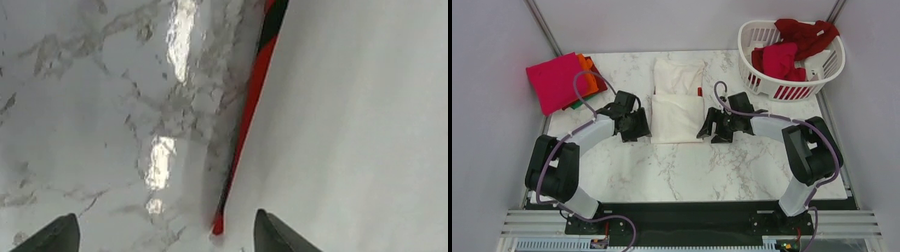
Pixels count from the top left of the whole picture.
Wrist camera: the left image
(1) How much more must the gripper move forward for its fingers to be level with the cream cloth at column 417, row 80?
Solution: 6.1 centimeters
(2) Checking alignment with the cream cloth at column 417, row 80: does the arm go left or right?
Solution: Right
